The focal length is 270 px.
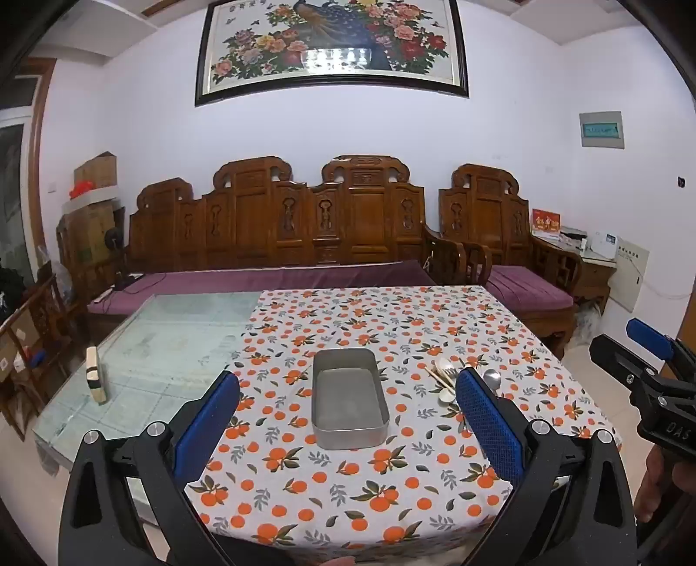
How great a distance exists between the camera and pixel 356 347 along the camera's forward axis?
644 millimetres

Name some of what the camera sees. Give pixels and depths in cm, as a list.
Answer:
- orange-print tablecloth [348,492]: 30.9 cm
- empty metal tray [350,399]: 48.5 cm

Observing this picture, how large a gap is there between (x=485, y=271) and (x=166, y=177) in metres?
2.06

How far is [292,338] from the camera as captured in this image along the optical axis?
678mm

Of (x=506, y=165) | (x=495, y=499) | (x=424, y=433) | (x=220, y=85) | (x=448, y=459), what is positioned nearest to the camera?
(x=495, y=499)

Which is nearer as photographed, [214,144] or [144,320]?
[144,320]

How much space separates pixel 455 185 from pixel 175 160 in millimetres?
1904

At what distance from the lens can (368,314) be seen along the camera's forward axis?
791 millimetres

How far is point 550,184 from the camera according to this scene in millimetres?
1452

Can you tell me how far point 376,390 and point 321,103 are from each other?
1607 millimetres

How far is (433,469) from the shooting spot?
33.4 cm

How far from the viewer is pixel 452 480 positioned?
0.31 m

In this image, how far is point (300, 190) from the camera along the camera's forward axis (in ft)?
4.92

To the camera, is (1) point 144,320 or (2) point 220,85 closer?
(1) point 144,320

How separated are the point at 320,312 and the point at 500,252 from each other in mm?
1386

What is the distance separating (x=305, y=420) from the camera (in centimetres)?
43.8

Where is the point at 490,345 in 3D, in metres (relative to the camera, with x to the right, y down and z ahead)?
(0.372, 0.128, 0.622)

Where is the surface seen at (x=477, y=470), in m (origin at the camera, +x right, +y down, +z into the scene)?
(0.204, 0.273, 0.318)
